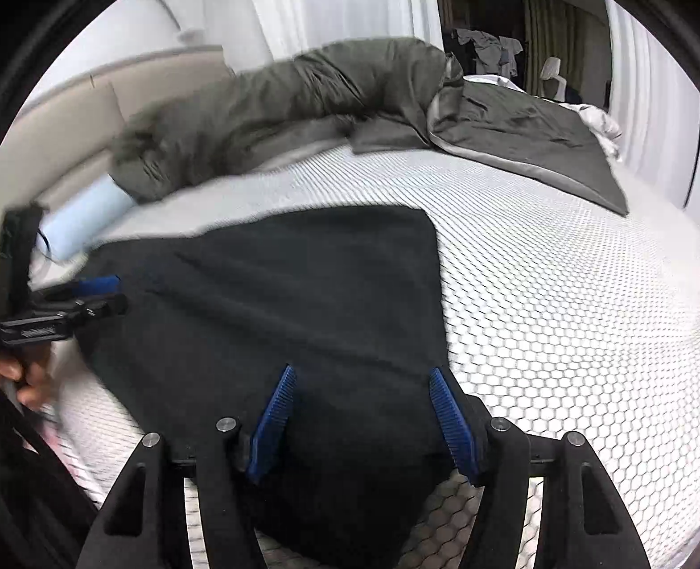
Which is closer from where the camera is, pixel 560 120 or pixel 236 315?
pixel 236 315

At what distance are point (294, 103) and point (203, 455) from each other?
78.8 centimetres

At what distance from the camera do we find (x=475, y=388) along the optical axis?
14.3cm

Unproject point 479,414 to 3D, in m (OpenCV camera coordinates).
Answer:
(0.040, 0.040, 0.071)

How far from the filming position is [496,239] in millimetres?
260

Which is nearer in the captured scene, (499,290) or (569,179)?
(499,290)

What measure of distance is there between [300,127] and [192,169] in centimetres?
31.9

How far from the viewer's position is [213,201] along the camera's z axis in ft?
1.595

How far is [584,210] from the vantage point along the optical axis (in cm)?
29.3

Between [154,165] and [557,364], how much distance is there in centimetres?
93.2

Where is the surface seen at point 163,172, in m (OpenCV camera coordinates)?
(-0.543, -0.333, 0.614)

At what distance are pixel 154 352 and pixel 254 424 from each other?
5.17 inches

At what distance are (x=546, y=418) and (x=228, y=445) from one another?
163mm

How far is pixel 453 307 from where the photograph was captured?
0.196 meters

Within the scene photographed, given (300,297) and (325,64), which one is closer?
(300,297)

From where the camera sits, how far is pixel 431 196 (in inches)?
13.89

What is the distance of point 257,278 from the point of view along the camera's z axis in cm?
19.0

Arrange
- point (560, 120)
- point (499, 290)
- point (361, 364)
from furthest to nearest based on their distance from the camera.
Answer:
point (560, 120) → point (499, 290) → point (361, 364)

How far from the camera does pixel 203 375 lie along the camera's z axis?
0.447 feet

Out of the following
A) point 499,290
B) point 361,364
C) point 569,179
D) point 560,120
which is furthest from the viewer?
point 560,120

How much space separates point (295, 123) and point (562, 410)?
30.88 inches

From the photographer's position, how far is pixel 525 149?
1.376ft

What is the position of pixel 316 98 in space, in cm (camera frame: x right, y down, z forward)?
(-9.6, -51.0, 62.3)
